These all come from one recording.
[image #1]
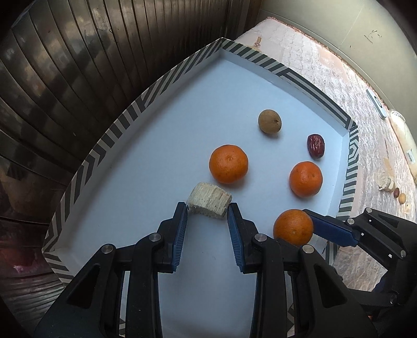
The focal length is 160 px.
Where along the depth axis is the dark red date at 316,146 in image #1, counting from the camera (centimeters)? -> It's about 14.3 centimetres away.
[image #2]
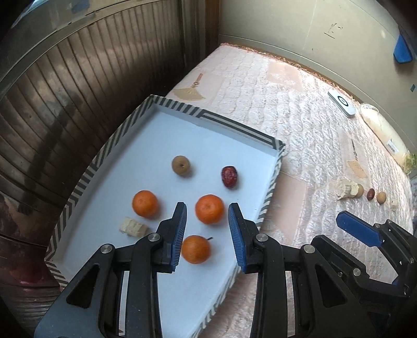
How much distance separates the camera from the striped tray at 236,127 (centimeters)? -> Roughly 21.7 centimetres from the viewpoint.
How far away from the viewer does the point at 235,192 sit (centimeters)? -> I'd estimate 20.2 centimetres.
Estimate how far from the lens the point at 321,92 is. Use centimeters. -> About 32.6 centimetres from the camera.
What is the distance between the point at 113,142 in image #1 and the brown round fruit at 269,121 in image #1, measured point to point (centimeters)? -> roughly 14.5 centimetres
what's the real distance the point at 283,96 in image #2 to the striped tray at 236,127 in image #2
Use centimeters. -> I get 18.3 centimetres.
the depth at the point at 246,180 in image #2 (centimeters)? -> The point at 246,180 in image #2 sits about 20.9 centimetres away.
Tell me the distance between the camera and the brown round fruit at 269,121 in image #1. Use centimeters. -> Maybe 14.0 centimetres.
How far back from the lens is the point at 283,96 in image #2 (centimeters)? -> Its depth is about 29.7 centimetres.
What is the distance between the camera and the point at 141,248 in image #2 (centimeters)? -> It's roughly 6.7 centimetres from the lens.
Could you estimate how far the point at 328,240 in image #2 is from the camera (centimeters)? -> Approximately 8.3 centimetres.
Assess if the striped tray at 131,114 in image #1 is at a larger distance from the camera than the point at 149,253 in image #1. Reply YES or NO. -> YES.
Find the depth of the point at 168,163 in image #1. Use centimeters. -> Estimated at 14.3 centimetres.
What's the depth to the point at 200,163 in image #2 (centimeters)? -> Looks like 22.0 centimetres.
